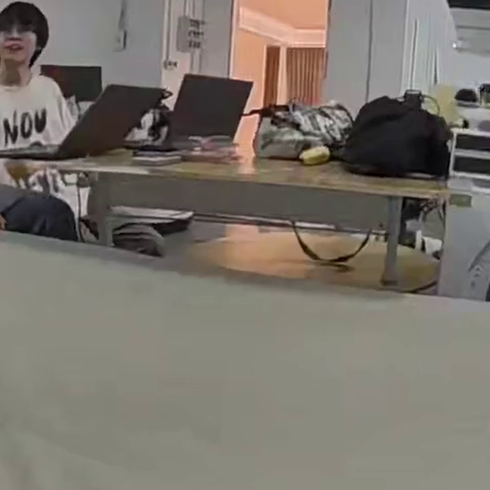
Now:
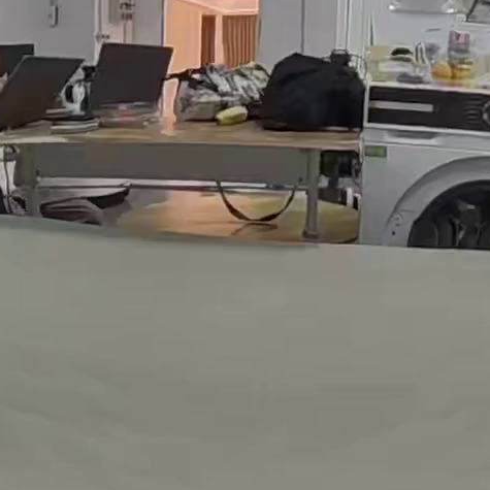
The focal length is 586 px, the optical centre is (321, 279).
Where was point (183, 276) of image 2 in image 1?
[275, 325]
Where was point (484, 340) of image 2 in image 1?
out of view
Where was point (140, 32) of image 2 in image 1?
[208, 61]
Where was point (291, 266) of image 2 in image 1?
[383, 319]
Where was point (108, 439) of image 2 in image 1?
out of view
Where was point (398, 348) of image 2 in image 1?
out of view
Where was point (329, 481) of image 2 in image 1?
out of view
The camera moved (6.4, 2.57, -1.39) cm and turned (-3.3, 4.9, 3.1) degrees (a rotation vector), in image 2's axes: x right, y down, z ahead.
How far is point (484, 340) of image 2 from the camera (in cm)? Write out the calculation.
Match in image 1: out of view, so can't triangulate
Depth ≈ 62.0 cm
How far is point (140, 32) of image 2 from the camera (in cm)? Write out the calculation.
Match in image 1: (208, 61)
Lens distortion: too large to triangulate
Depth ≈ 594.2 cm
